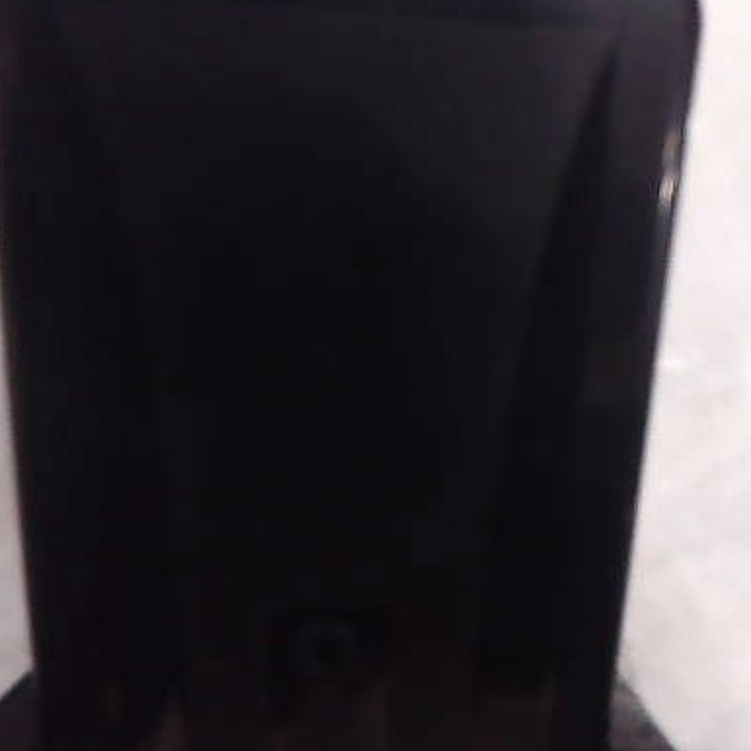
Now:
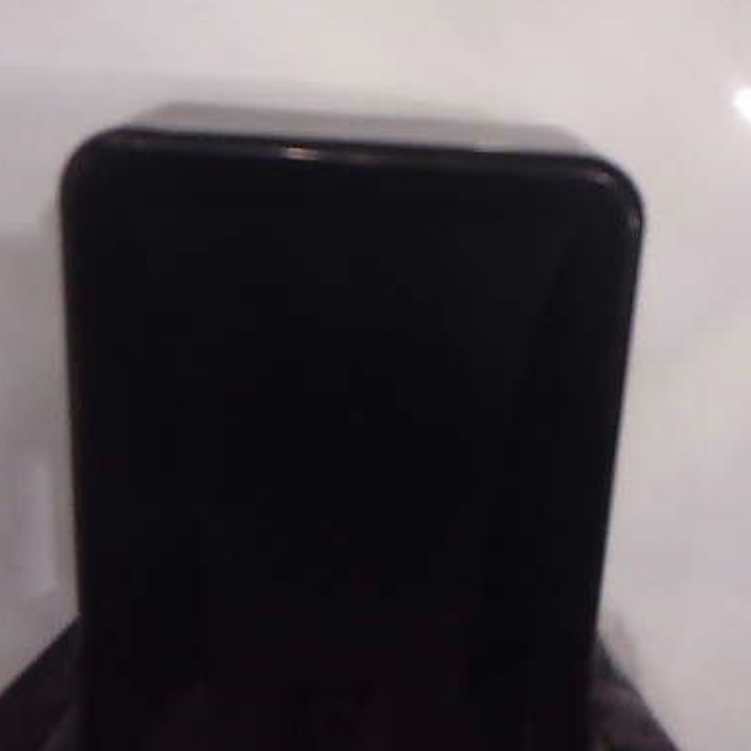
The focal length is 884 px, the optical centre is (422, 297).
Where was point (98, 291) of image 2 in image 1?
on the gripper
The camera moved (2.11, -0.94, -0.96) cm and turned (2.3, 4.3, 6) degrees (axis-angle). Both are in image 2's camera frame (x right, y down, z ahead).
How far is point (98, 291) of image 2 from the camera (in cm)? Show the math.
Same point in image 1: it moves with the camera, so can't triangulate
Depth by eye ~ 7.1 cm
